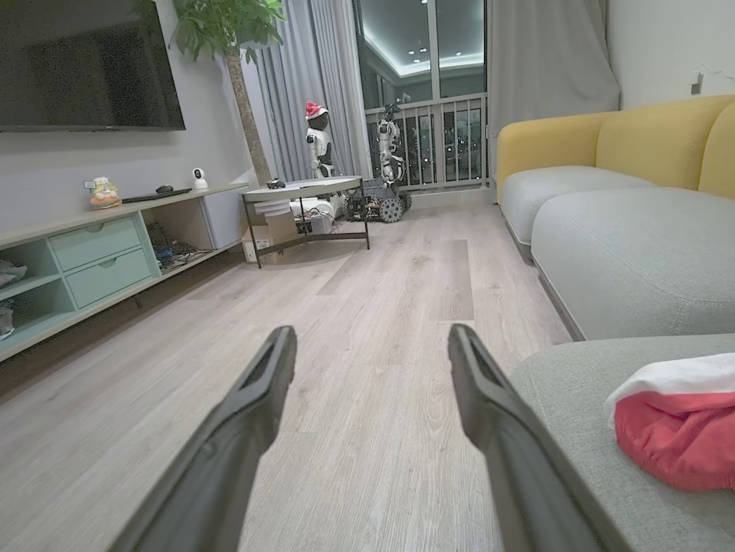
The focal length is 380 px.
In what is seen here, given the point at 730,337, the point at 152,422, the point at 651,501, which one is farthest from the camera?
the point at 152,422

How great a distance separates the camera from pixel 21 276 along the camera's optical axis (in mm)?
1355

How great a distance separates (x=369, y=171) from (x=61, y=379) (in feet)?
9.767

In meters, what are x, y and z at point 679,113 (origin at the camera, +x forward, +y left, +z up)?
(1.518, -1.275, 0.662)

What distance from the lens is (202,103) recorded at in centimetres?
264.3

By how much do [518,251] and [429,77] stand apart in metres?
2.438

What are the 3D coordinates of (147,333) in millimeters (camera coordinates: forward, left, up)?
(1624, 936, -247)

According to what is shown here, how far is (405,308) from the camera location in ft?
4.985

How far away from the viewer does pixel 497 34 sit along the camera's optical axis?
123.07 inches

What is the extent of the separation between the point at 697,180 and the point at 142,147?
2.671 meters

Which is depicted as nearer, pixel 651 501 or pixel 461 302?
pixel 651 501

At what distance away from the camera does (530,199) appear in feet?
5.585

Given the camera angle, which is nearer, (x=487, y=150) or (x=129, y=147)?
(x=129, y=147)

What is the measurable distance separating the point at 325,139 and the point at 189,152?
125.7 cm

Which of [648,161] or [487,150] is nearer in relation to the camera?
[648,161]

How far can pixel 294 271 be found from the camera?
2186 millimetres

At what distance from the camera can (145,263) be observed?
68.61 inches

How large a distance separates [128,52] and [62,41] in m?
0.383

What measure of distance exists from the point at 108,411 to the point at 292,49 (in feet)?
10.940

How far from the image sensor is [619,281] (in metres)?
0.773

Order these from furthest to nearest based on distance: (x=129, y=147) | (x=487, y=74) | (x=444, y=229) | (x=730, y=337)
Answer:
1. (x=487, y=74)
2. (x=444, y=229)
3. (x=129, y=147)
4. (x=730, y=337)

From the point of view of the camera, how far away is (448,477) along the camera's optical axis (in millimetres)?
740

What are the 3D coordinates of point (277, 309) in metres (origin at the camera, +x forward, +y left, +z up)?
(1.684, 0.394, -0.147)
